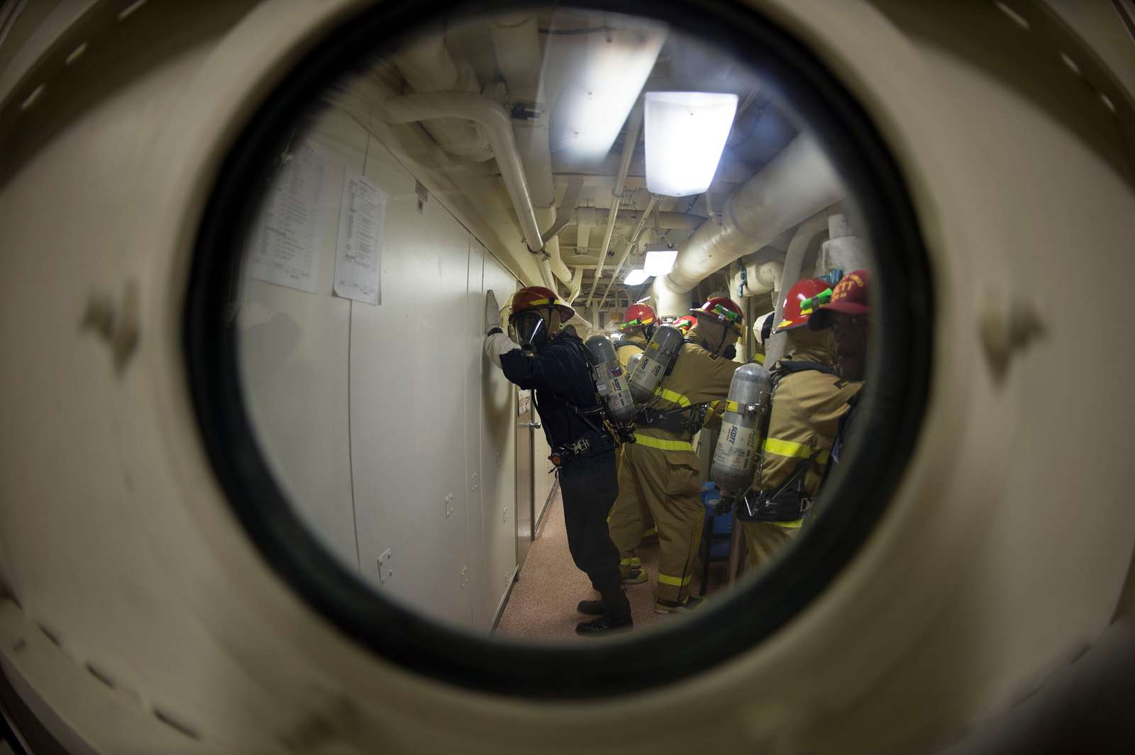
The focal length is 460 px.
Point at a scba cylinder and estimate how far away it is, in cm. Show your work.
Location: (741, 427)
Endpoints: (726, 489), (756, 364)
Size in the image = √((756 − 726)² + (489 − 364)²) = 129 px
Physical size ≈ 50.4 cm
Distance from the camera = focal length × physical size / size in the image = 460 × 50.4 / 129 = 179.7 cm
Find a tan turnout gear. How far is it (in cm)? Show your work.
Location: (667, 475)
Endpoints: (656, 595), (692, 344)
Size in the image = √((692 − 656)² + (595 − 344)²) = 254 px
Physical size ≈ 138.8 cm
Distance from the camera = focal length × physical size / size in the image = 460 × 138.8 / 254 = 251.4 cm
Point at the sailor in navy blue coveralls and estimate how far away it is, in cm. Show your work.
Location: (567, 440)
Endpoints: (526, 291), (621, 627)
Size in the image = √((621 − 526)² + (627 − 291)²) = 349 px
Physical size ≈ 169.0 cm
Distance from the camera = focal length × physical size / size in the image = 460 × 169.0 / 349 = 222.8 cm
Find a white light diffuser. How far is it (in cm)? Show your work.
Location: (597, 84)
Endpoints: (557, 158), (631, 18)
Size in the image = √((631 − 557)² + (158 − 18)²) = 158 px
Physical size ≈ 39.7 cm
Distance from the camera = focal length × physical size / size in the image = 460 × 39.7 / 158 = 115.6 cm
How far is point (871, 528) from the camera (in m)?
0.663
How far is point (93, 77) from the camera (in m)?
0.755
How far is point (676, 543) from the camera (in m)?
2.410
